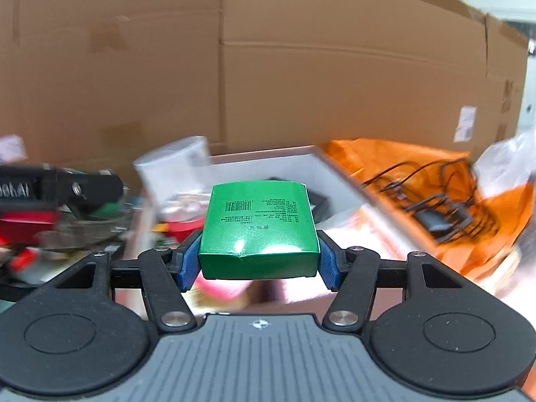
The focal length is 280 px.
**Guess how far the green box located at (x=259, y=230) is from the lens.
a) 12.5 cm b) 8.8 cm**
a)

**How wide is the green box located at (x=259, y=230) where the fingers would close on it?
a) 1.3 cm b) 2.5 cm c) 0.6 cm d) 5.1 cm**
d)

